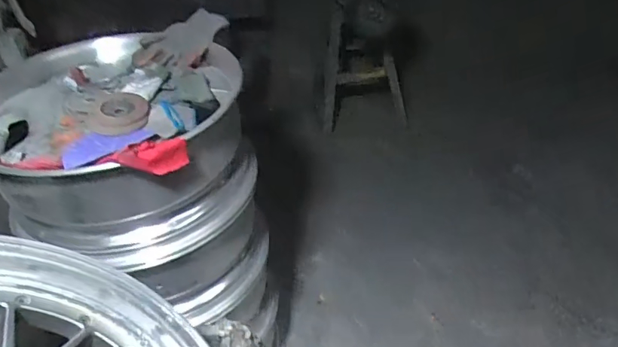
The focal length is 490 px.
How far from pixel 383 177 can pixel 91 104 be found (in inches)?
52.73

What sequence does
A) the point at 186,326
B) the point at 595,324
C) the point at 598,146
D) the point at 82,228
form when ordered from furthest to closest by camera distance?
the point at 598,146, the point at 595,324, the point at 82,228, the point at 186,326

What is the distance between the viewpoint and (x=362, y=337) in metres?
1.394

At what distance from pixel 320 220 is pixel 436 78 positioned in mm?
808

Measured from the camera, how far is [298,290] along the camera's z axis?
145.3 centimetres

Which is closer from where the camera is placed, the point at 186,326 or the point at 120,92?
the point at 186,326

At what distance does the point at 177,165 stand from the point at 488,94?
121.6 centimetres

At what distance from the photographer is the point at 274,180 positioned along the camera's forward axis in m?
1.980

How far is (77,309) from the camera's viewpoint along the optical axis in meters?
0.546

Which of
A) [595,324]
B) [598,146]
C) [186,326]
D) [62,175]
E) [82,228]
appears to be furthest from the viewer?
[598,146]

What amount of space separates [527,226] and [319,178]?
2.929ft

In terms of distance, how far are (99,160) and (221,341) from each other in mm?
321

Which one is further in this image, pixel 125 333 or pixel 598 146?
pixel 598 146

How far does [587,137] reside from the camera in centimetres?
182.5

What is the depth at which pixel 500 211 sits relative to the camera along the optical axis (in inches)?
78.11

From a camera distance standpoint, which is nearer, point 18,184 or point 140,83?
point 18,184

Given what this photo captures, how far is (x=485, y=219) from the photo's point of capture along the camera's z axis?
6.541ft

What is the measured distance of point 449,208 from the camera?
2.019 metres

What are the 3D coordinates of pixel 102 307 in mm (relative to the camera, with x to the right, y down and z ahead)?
(-233, 152, 553)

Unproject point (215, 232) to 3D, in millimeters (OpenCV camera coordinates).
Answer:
(-177, 112, 923)

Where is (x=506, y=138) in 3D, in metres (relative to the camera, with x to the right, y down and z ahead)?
(0.745, -0.130, 1.814)

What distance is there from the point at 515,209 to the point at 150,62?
5.216 feet

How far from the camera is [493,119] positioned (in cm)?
174.3
